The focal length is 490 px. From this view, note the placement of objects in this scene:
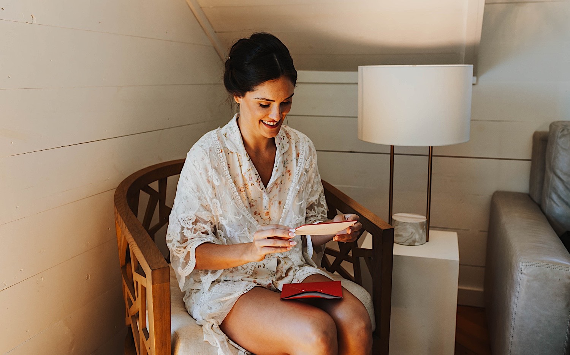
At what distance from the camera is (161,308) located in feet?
3.50

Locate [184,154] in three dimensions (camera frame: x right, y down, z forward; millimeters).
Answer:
(-421, -98, 2070)

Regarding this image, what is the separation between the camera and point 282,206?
1.56m

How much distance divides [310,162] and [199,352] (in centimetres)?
72

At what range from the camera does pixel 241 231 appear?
1.47 meters

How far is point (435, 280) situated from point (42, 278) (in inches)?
49.4

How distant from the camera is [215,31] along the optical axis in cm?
216

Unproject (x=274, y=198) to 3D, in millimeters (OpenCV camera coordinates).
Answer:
(-34, 66, 1547)

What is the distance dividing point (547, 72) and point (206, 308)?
168 centimetres

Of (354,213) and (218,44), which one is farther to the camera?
(218,44)

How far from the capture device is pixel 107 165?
1581 millimetres

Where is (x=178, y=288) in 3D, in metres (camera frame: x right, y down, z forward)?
(-0.34, 0.35, 1.56)

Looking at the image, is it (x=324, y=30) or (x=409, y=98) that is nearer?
(x=409, y=98)

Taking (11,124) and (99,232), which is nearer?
(11,124)

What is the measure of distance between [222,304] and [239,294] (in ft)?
0.17

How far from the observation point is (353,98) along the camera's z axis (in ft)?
7.61

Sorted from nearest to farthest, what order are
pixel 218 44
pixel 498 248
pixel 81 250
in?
pixel 81 250 < pixel 498 248 < pixel 218 44

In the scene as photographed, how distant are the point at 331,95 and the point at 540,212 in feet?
3.39

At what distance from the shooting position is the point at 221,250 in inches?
52.1

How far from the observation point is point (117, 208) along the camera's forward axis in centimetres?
137

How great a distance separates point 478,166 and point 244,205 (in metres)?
1.24

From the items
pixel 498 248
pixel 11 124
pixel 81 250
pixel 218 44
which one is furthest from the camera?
pixel 218 44

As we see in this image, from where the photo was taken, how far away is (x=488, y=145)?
2.18 metres
